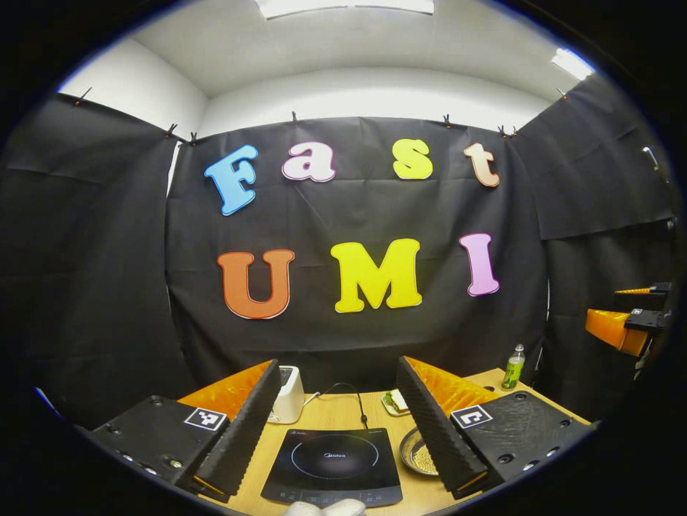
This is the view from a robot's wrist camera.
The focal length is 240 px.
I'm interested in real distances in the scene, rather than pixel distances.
> What is the distance between the spot at pixel (151, 194) and the spot at pixel (248, 338), measured point to point?
79.2 centimetres
> The spot at pixel (194, 217) is how far from the spot at pixel (488, 378)?
140.2 centimetres
> Any idea how far the spot at pixel (341, 142) is from the spot at pixel (208, 147)?
65.2 centimetres
> Which of the spot at pixel (488, 378) and the spot at pixel (194, 217) is the camera farther from?
The spot at pixel (194, 217)
> Find the distance between the spot at pixel (151, 194) and the camera.
68.7 centimetres
> Let me know the depth of the spot at pixel (492, 199).
87.4 centimetres
> Determine whether the spot at pixel (208, 147) is positioned at a distance of less than 60 centimetres from the camera.
No
> Say the depth of the spot at pixel (248, 338).
79.1 centimetres
